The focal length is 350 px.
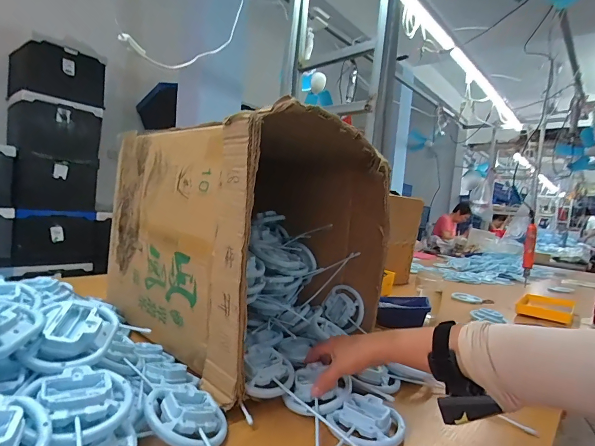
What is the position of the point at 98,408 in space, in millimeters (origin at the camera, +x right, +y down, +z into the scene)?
(-195, 182, 340)

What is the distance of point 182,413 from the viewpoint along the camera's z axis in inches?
15.90

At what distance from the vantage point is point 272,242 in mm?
769

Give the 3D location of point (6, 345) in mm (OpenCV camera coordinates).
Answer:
(-294, 124, 352)

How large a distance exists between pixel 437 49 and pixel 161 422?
3.948 ft

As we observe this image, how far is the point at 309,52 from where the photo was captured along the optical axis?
126.4 cm

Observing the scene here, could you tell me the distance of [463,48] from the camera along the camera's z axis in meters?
1.10

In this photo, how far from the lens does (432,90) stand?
65.62 inches

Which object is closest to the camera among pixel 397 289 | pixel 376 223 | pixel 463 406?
pixel 463 406

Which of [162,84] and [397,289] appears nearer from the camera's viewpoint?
[397,289]

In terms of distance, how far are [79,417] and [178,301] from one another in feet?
0.82

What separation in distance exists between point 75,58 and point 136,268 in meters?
2.34

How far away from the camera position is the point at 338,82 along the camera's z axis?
4.362 feet

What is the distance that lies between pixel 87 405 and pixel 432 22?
111.6cm

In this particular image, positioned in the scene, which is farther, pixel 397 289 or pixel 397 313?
pixel 397 289

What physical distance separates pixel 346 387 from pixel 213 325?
8.43 inches

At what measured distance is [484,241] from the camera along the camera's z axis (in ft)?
7.59

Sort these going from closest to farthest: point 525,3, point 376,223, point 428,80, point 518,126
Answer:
point 376,223 < point 525,3 < point 428,80 < point 518,126

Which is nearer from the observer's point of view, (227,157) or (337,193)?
(227,157)

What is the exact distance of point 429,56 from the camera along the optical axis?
1.17m

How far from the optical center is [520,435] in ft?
1.62

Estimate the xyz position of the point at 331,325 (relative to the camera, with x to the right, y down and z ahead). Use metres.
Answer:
(0.068, 0.205, 0.697)

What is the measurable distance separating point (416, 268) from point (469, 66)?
2.981ft
